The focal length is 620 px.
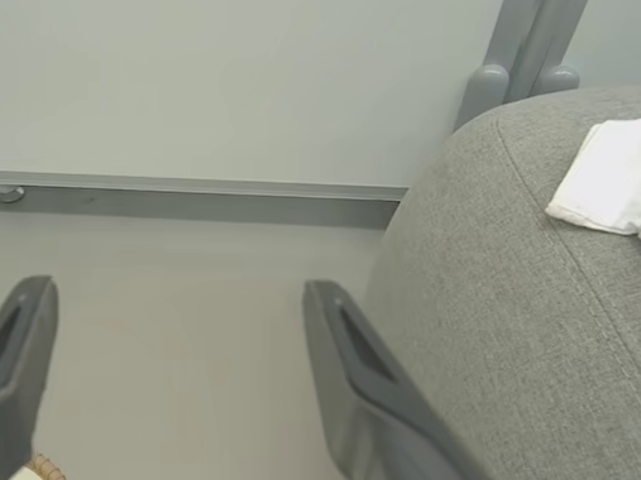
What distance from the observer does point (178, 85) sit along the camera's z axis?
0.66 meters

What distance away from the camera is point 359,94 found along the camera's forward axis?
0.69 meters

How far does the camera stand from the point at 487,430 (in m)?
0.31

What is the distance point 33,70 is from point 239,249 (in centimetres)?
32.1

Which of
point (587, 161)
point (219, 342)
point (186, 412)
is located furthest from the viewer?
point (219, 342)

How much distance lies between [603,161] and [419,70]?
0.37m

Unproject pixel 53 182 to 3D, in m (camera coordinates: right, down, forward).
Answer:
(-0.324, -0.072, 0.719)

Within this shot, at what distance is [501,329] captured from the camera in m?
0.33

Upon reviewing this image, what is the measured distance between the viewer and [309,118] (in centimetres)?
70.5

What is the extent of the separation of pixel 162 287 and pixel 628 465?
531 millimetres

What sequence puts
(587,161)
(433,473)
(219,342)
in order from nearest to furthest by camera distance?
(433,473)
(587,161)
(219,342)

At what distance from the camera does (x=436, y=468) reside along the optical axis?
0.249 feet

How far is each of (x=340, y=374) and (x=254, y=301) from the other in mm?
623

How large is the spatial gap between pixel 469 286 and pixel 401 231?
4.12 inches

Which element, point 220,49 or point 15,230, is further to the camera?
point 15,230

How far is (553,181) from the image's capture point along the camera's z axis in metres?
0.36

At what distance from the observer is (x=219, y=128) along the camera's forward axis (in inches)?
27.54

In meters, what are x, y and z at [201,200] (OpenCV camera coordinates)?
(-0.158, -0.054, 0.833)

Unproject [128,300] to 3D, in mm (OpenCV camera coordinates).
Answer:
(-213, 69, 675)

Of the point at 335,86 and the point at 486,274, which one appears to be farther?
the point at 335,86

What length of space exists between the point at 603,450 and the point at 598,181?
0.424ft

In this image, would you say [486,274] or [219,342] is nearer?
[486,274]

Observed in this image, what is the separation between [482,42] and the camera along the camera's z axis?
0.67 meters
